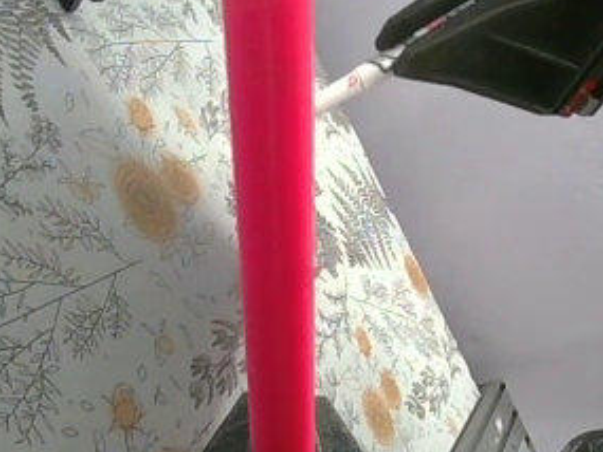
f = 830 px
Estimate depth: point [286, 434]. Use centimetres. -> about 8.0 cm
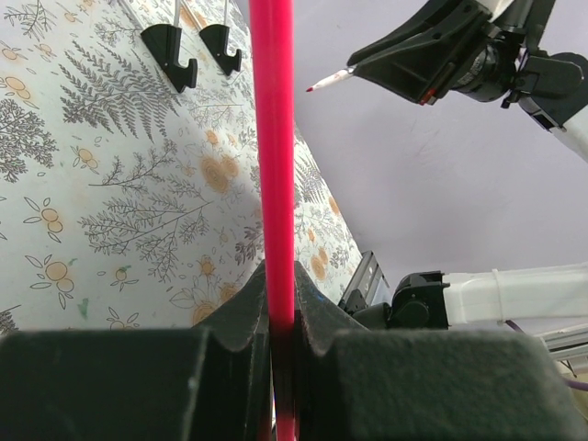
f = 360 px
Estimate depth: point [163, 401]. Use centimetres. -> about 3.1 cm
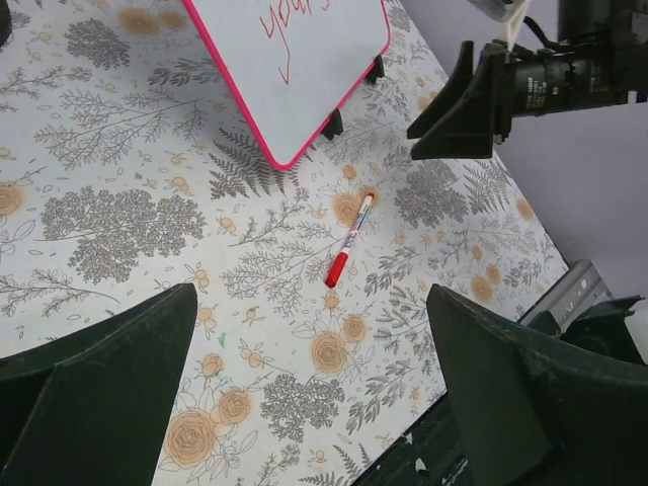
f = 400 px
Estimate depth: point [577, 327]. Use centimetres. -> about 43.6 cm
